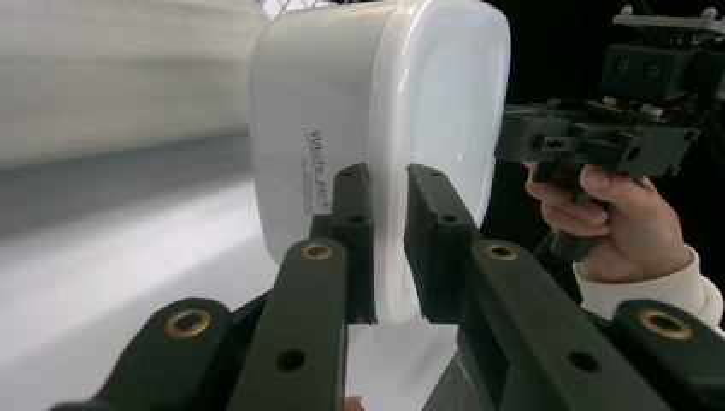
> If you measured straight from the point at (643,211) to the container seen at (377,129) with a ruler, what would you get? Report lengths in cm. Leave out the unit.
21.7
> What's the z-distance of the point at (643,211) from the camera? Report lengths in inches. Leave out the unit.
9.4
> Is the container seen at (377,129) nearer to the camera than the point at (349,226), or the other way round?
point at (349,226)
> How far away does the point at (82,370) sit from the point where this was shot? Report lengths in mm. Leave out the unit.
194
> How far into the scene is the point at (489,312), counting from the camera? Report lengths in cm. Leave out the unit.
6.5
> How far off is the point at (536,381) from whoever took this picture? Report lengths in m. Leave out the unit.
0.050
